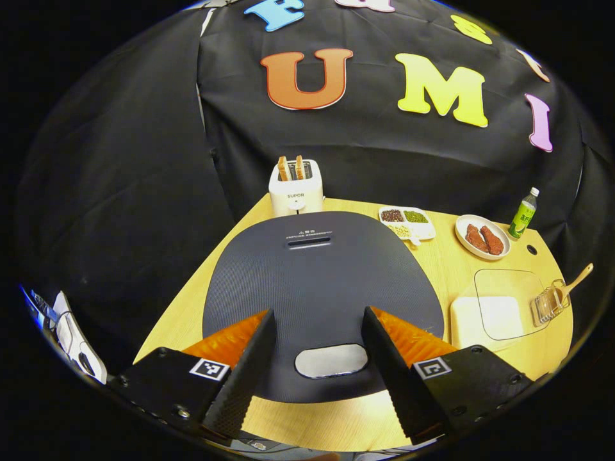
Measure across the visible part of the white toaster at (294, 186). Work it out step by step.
True size ≈ 11.9 cm
Edge pixels: (268, 190), (322, 183)
Size in the image = √((322 - 268)² + (190 - 183)²) = 54 px
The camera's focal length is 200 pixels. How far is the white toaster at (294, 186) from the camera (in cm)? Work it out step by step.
Depth = focal length × true size / size in the image = 200 × 11.9 / 54 = 44.1 cm
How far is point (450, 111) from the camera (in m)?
0.49
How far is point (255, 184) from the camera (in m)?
0.81
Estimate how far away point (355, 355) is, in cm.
10.8
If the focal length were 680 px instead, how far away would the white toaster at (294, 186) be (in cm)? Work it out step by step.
Depth = focal length × true size / size in the image = 680 × 11.9 / 54 = 149.9 cm
